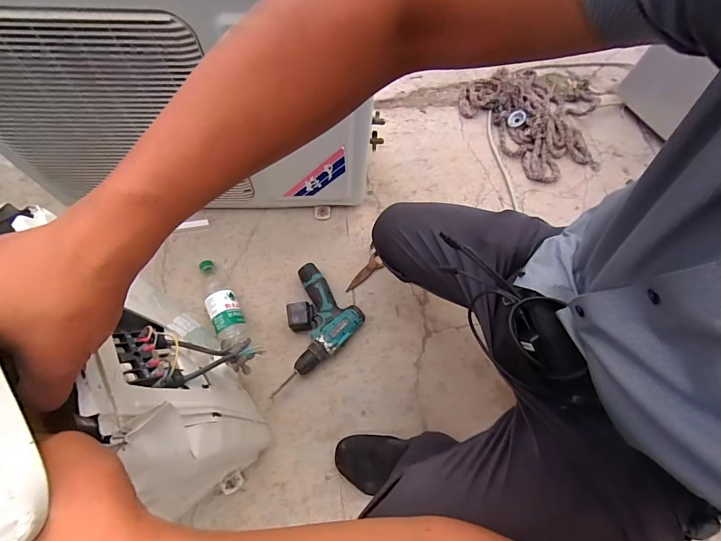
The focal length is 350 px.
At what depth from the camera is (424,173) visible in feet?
3.328

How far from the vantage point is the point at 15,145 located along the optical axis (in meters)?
0.692

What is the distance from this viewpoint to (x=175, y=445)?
30.5 cm

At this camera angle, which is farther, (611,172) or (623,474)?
(611,172)

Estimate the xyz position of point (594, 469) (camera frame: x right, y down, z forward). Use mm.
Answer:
(233, 198, 354)

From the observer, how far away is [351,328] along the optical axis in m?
0.775

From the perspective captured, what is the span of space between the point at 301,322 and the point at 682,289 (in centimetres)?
64.1

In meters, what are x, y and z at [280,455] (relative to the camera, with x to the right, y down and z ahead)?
(-0.159, 0.368, 0.709)

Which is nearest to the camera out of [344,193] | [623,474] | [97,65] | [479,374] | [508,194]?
[623,474]

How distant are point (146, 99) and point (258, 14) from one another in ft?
1.814

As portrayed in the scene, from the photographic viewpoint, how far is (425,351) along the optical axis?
0.810 m

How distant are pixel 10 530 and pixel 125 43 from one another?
60.2cm

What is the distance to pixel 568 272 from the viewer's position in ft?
1.464

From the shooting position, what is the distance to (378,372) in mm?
780

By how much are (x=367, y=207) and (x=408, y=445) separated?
582mm

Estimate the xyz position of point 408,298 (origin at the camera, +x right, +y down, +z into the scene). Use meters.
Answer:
(0.115, 0.067, 0.856)

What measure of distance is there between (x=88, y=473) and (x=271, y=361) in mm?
598

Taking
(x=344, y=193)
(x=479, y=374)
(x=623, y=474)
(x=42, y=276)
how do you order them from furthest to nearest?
(x=344, y=193), (x=479, y=374), (x=623, y=474), (x=42, y=276)

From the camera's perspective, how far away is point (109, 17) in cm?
48.0

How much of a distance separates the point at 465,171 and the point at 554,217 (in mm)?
277

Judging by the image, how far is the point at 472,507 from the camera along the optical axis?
294 millimetres

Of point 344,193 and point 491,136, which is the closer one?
point 344,193

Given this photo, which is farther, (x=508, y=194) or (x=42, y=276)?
(x=508, y=194)
